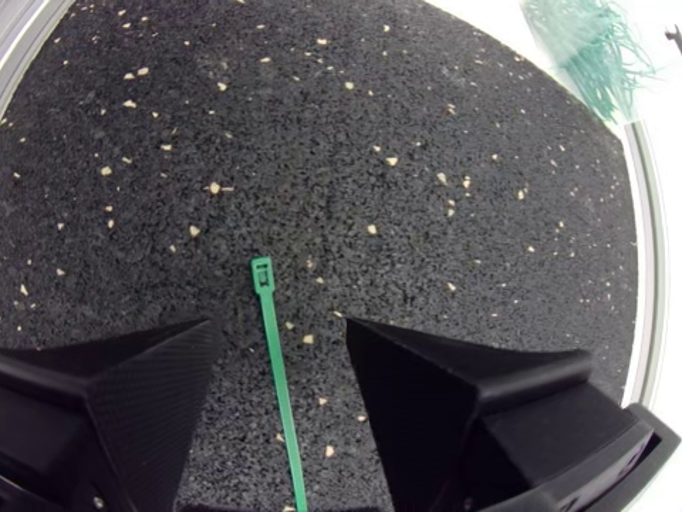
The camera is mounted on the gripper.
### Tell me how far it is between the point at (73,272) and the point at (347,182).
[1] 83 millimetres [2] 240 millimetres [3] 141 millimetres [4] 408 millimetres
3

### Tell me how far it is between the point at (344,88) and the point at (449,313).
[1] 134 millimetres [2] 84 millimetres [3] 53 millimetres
1

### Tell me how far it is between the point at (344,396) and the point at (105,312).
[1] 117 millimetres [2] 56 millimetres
1

